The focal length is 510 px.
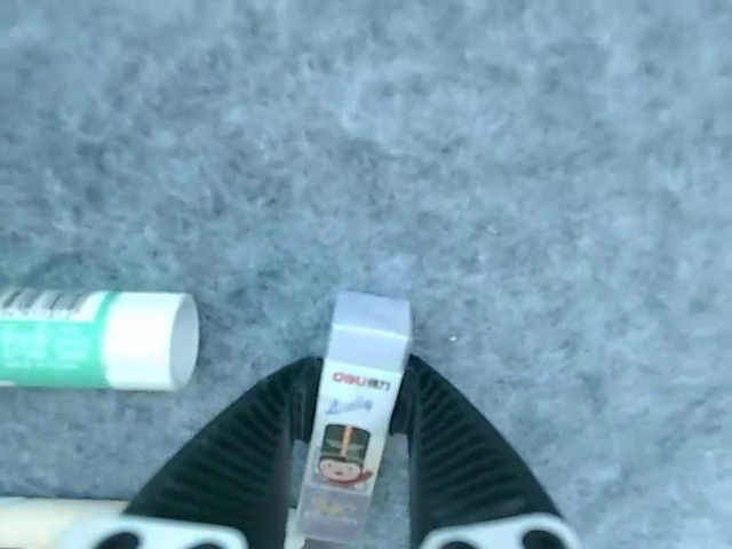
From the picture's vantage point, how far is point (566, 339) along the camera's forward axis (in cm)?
11.8

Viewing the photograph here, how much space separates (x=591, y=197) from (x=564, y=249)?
0.012 metres

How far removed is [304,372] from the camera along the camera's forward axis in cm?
11.1

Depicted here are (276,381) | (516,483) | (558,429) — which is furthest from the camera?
(558,429)

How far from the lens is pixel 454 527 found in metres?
0.077

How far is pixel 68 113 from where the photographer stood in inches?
3.71

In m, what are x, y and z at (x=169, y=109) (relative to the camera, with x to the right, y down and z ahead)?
(-0.038, -0.030, 0.094)

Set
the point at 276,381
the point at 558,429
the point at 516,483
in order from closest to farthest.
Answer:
1. the point at 516,483
2. the point at 276,381
3. the point at 558,429

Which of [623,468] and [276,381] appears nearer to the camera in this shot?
[276,381]

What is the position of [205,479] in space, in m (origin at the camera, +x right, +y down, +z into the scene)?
(-0.029, 0.034, 0.085)

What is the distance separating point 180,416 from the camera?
0.125m

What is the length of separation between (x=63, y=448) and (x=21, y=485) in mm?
20

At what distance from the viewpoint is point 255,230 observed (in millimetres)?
105

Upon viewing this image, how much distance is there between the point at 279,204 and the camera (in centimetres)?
10.2

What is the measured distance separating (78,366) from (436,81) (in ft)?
0.278

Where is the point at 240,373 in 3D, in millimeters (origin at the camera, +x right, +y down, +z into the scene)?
(-32, 23, 120)

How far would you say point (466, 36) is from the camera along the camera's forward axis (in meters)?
0.090

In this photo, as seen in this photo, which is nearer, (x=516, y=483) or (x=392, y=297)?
(x=516, y=483)

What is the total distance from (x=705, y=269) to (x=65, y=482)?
16.2 cm

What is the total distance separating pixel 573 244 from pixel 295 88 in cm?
6.3

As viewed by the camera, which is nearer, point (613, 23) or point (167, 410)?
point (613, 23)

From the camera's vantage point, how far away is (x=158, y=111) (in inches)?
3.72
